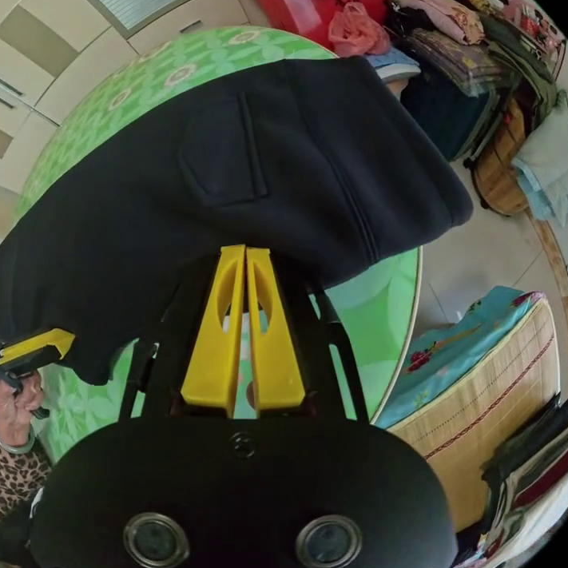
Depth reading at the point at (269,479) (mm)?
39 mm
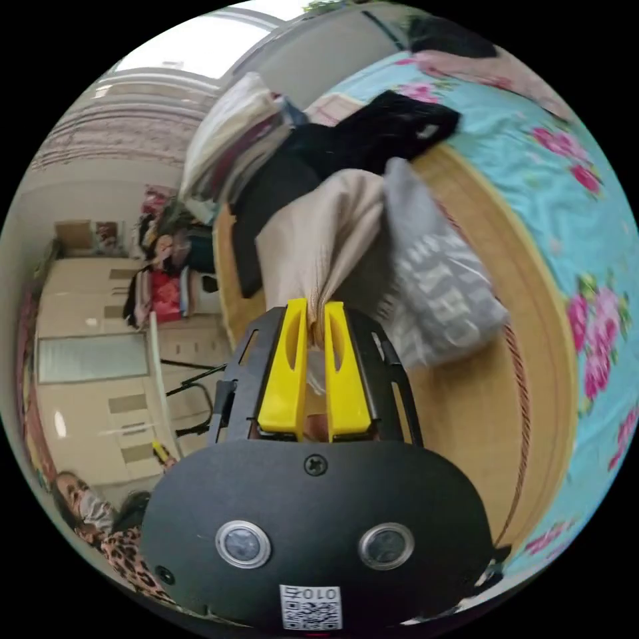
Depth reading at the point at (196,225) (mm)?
1275 mm
